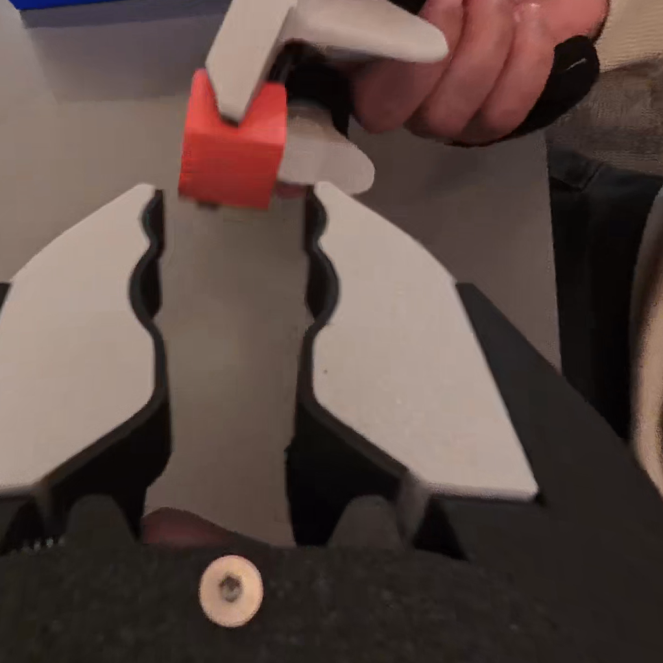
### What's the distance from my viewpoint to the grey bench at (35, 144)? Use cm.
32.5cm.

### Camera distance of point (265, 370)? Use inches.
9.9in.

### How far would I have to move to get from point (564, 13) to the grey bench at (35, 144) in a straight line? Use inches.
12.9in.

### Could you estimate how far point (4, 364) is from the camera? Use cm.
7.2cm.

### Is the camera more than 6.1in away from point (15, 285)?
Nope.

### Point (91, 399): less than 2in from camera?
Nope.

